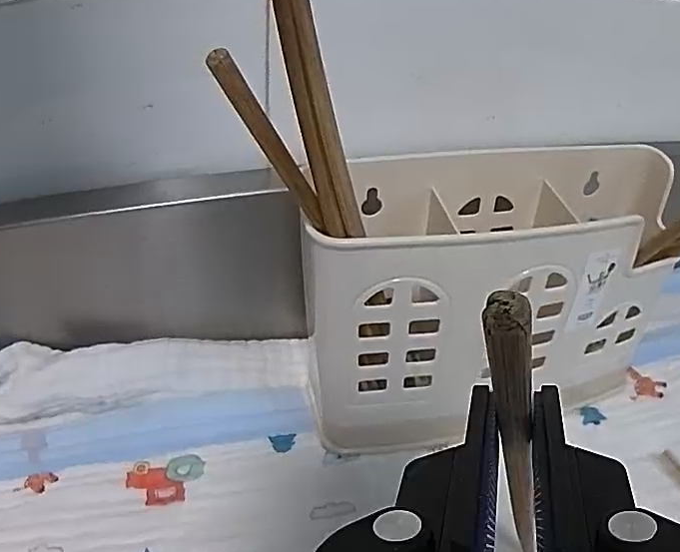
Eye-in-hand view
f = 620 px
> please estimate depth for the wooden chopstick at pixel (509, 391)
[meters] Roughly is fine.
0.11 m
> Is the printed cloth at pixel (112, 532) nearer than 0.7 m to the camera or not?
Yes
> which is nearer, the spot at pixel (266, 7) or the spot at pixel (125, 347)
The spot at pixel (266, 7)
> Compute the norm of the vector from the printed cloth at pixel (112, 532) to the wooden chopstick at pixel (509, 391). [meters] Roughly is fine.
0.25 m
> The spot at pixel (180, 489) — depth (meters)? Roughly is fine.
0.31 m
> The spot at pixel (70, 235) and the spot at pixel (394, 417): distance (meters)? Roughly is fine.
0.20 m
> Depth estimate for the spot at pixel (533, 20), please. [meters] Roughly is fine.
0.32 m
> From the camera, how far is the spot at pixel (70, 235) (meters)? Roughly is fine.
0.31 m
